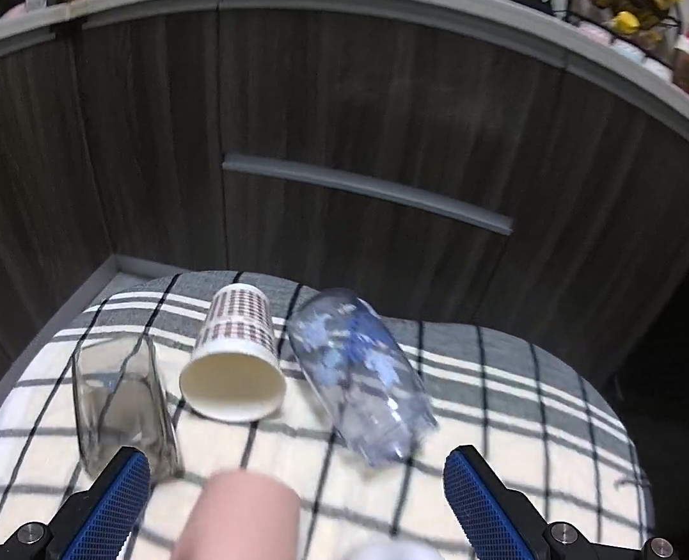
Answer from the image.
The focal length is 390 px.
How far from the camera would you say the point at (39, 77) is? Reply in plain English. The depth of the point at (39, 77) is 56.0 cm.
Depth reading at the point at (605, 457)? Reply in plain English. The photo places the point at (605, 457) at a depth of 27.7 cm.
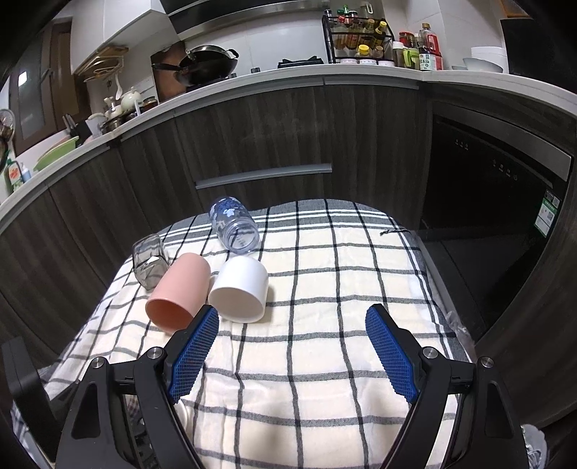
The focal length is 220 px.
How far from the camera would you say the point at (454, 190) is? Reply in plain English. The depth of the point at (454, 190) is 56.5 cm.
Depth reading at the point at (256, 318)? Reply in plain English. The photo places the point at (256, 318) at a depth of 25.5 cm.
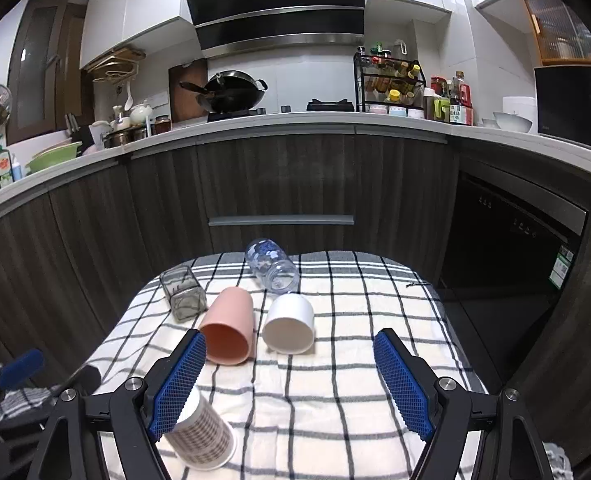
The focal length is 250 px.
How far from the camera would you say the point at (272, 235) is? Reply in plain English. The depth of the point at (272, 235) is 99.8 cm.
Depth reading at the point at (370, 208)? Reply in plain English. The photo places the point at (370, 208) at a depth of 91.5 cm.
